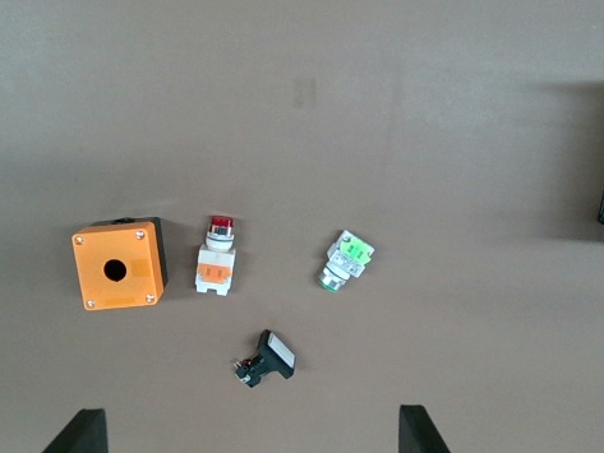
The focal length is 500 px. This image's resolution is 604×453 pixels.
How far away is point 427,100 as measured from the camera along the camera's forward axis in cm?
52.2

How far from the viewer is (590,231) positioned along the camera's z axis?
1.870 feet

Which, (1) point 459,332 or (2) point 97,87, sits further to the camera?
(1) point 459,332

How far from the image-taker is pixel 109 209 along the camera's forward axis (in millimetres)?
517

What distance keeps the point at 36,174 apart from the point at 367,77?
0.36 m

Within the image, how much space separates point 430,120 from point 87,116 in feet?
1.17

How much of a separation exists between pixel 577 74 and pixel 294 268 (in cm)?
36.6

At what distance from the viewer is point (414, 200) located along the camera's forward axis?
0.54 m

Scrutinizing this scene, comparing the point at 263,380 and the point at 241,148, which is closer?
the point at 241,148

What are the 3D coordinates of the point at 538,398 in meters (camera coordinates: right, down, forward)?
(0.290, 0.212, 0.610)

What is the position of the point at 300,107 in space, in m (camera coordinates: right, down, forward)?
(-0.002, -0.123, 0.513)

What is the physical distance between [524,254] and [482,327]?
9.7 cm

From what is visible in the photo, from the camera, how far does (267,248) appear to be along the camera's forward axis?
0.54 m

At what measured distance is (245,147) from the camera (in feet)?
1.69

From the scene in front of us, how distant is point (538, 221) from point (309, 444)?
374 mm

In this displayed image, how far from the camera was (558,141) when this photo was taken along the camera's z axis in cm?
54.4

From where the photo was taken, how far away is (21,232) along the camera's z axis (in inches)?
20.23

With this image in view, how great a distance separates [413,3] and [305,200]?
227mm

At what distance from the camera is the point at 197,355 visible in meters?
0.56

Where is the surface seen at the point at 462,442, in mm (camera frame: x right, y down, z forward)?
(199, 268, 614)

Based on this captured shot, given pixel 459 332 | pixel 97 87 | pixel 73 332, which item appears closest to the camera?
pixel 97 87

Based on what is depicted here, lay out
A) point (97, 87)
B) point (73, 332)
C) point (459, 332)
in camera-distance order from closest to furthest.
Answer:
1. point (97, 87)
2. point (73, 332)
3. point (459, 332)

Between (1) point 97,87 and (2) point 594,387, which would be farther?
(2) point 594,387
